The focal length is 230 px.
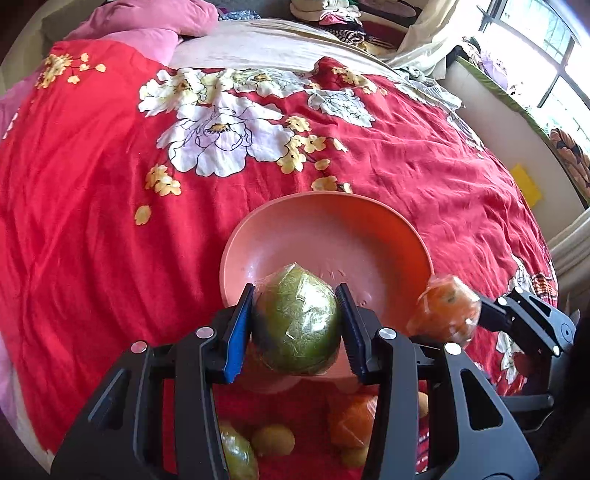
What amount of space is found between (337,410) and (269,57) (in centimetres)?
66.4

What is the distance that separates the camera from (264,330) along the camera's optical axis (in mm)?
89

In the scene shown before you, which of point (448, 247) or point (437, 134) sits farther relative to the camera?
point (437, 134)

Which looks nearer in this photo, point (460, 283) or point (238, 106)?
point (460, 283)

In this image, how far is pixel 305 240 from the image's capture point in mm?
170

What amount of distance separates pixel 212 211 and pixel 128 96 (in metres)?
0.24

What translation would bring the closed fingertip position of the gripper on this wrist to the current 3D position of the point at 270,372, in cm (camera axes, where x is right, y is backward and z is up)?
(-1.4, 1.2, -4.7)

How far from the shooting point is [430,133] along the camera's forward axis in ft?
1.08

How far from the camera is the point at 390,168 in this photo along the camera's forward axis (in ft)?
0.77

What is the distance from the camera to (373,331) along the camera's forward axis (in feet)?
0.26

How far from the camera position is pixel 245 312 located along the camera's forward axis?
0.09m

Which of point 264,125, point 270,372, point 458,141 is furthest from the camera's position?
point 458,141

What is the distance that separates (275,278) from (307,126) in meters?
0.20

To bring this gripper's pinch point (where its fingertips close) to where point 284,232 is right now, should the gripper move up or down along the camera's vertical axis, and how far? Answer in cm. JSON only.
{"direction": "up", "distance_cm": 3.7}

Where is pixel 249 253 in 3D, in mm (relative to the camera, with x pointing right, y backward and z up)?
(-30, -150, -12)

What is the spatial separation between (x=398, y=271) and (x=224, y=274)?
132 millimetres

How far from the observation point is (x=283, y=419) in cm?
11.0

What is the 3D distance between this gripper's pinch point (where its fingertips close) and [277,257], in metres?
0.04

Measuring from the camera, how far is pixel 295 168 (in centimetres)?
20.3

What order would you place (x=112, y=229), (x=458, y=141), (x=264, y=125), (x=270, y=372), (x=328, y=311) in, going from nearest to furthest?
(x=328, y=311)
(x=270, y=372)
(x=112, y=229)
(x=264, y=125)
(x=458, y=141)

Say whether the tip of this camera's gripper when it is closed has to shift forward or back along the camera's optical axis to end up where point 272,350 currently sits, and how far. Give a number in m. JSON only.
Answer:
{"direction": "back", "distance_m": 0.045}

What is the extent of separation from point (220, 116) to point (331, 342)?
0.832 feet

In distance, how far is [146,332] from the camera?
4.43 inches

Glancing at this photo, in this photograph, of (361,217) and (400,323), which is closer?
(400,323)

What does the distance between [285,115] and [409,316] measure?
263mm

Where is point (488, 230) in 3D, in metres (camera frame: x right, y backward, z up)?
(0.258, -0.222, 0.008)

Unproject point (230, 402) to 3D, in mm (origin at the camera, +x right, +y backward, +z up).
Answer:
(-40, -109, -103)
